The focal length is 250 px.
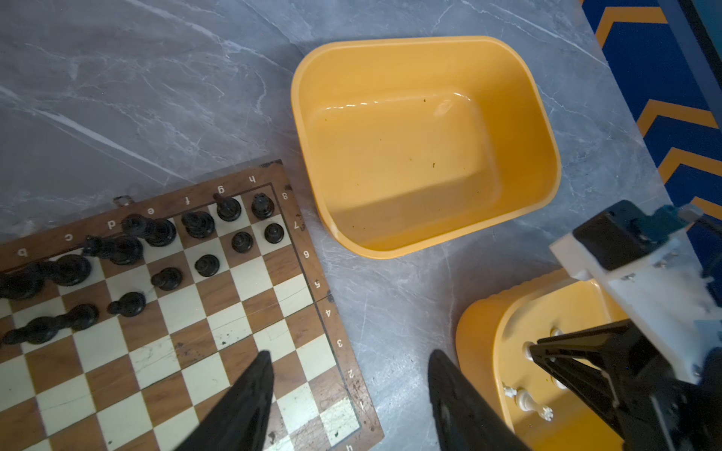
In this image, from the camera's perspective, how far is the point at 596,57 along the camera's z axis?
399mm

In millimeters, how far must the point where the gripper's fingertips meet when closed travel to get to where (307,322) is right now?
123

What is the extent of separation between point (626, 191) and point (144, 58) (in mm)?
607

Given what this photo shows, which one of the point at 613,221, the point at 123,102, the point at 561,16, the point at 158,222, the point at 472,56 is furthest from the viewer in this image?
the point at 561,16

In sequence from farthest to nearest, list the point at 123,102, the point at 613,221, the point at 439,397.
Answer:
the point at 123,102, the point at 613,221, the point at 439,397

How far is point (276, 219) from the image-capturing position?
21.5cm

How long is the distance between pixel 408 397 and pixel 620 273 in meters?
0.187

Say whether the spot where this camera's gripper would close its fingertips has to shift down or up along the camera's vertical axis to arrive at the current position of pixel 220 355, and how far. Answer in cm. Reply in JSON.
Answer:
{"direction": "down", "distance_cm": 4.4}

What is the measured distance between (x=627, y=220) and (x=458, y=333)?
0.154 m

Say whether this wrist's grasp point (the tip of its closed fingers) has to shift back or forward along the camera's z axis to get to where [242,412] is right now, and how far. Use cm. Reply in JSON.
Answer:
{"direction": "back", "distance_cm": 2.6}

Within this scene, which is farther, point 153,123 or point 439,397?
point 153,123

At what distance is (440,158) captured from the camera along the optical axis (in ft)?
0.935

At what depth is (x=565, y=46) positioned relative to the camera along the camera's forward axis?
38.3cm

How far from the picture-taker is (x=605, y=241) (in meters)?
0.160

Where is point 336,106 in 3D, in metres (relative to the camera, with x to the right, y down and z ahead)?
(-0.016, -0.108, 0.257)

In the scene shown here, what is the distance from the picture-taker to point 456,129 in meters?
0.298

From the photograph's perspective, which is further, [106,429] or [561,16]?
[561,16]

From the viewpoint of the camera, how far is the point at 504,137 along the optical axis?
28.9 cm

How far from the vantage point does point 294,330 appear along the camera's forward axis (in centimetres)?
20.5

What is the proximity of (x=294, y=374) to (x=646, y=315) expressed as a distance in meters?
0.234

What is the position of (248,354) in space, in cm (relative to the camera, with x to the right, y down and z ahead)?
(-7.9, 9.6, 19.4)

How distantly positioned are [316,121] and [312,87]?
0.125 feet

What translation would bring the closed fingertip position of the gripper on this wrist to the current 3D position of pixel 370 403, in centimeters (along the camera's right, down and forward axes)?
(1.6, 9.3, 11.9)

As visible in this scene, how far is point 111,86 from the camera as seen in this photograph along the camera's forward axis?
214 mm

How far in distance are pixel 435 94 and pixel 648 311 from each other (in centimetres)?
25.0

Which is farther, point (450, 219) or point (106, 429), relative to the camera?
point (450, 219)

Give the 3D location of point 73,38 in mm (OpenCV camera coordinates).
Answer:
(-233, -143, 211)
